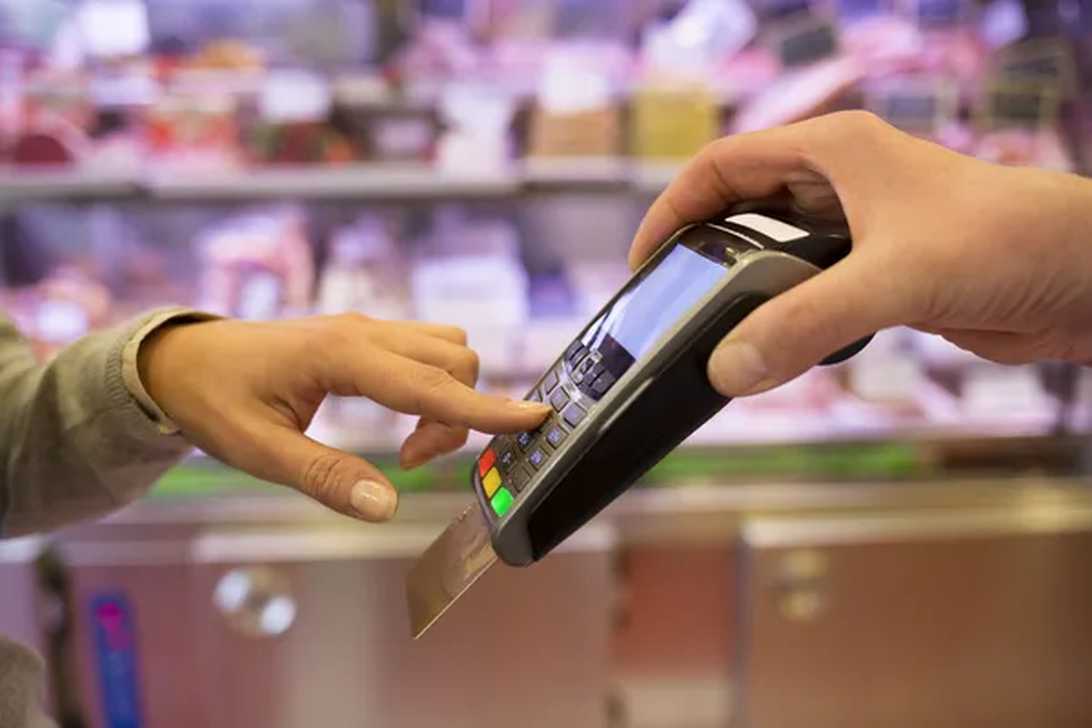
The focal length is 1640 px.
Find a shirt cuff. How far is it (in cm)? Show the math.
Location: (135, 359)
Opposite edges: (144, 414), (166, 310)
Apparent size = √((166 - 144)² + (414 - 310)²) = 106 px
Real size ≈ 4.3 cm
Distance = focal length × real size / apparent size = 1640 × 4.3 / 106 = 66.5 cm
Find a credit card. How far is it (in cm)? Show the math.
Location: (448, 568)
Opposite edges: (410, 626), (485, 515)
Apparent size = √((485 - 410)² + (626 - 515)²) = 134 px
Real size ≈ 5.2 cm
Distance = focal length × real size / apparent size = 1640 × 5.2 / 134 = 63.6 cm
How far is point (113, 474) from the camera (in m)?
0.687
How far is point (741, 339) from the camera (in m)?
0.566
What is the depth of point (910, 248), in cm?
56.9
